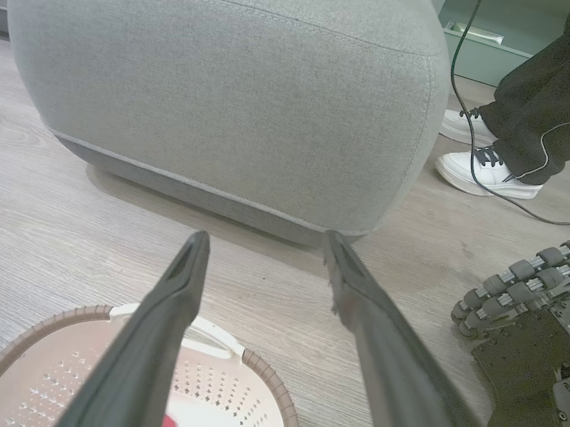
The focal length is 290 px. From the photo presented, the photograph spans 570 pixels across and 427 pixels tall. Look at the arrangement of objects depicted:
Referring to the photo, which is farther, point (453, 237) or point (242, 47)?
point (453, 237)

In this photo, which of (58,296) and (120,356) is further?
(58,296)

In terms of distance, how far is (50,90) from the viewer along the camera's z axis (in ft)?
1.195

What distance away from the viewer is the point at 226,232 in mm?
496

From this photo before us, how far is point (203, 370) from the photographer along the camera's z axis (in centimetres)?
26.9

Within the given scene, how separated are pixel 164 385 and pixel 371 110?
273mm

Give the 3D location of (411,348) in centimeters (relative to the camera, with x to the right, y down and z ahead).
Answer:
(2.7, 2.9, 6.3)

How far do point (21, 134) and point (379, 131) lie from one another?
718 mm

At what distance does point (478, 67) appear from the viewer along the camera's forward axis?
134.2 cm

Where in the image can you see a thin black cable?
(547, 221)

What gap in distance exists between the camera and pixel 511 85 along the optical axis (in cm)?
73.9

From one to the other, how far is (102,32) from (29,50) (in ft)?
0.442

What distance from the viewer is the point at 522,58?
1.267 metres

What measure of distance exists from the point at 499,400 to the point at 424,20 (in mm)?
447

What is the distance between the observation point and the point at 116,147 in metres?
0.396

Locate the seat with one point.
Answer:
(222, 89)

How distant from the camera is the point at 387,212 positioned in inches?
14.73

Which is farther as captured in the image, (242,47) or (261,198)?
(261,198)

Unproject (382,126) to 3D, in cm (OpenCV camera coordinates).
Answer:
(9.4, -8.5, 28.4)
